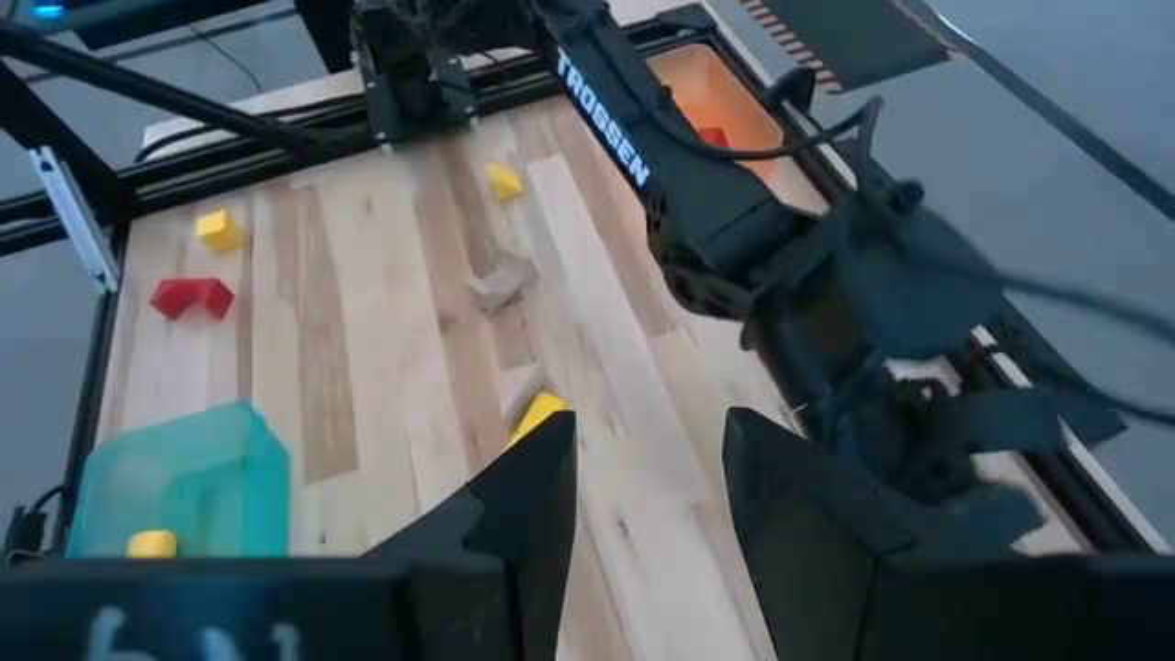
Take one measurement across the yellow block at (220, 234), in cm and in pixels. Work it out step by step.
Physical size ≈ 4.8 cm
Edge pixels: (203, 215), (233, 248)
Size in pixels = √((233 − 203)² + (248 − 215)²) = 45 px
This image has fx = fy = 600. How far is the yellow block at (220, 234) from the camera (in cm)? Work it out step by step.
Depth = focal length × physical size ÷ size in pixels = 600 × 4.8 ÷ 45 = 64.0 cm
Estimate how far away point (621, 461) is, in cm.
47.6
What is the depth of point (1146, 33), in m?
2.001
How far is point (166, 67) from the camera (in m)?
0.924
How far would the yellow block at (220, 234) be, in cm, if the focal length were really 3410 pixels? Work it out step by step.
Depth = focal length × physical size ÷ size in pixels = 3410 × 4.8 ÷ 45 = 363.7 cm
